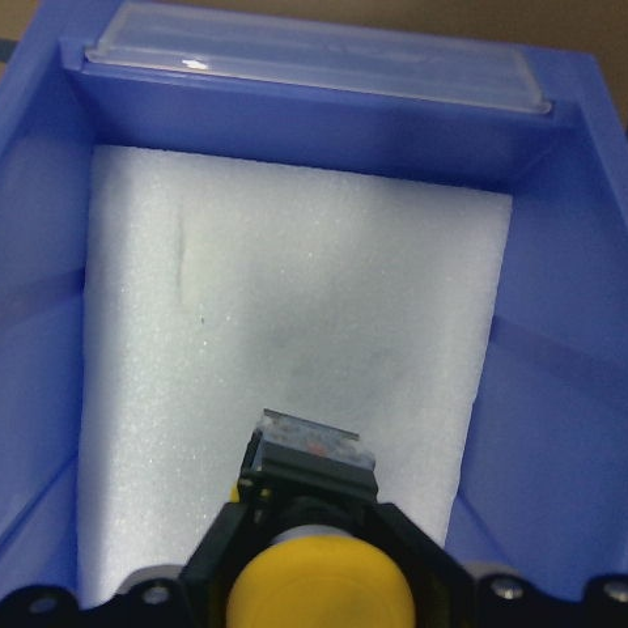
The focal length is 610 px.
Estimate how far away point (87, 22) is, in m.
0.211
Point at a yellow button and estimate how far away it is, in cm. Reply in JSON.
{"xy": [310, 581], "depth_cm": 11.5}
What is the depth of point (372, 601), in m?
0.115
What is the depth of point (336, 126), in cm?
22.1
